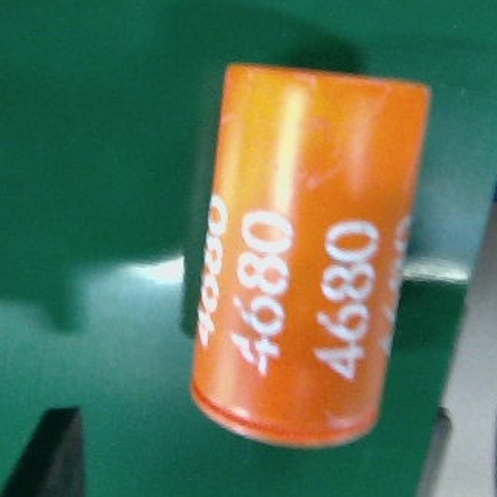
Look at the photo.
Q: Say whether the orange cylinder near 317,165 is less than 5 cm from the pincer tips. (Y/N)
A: N
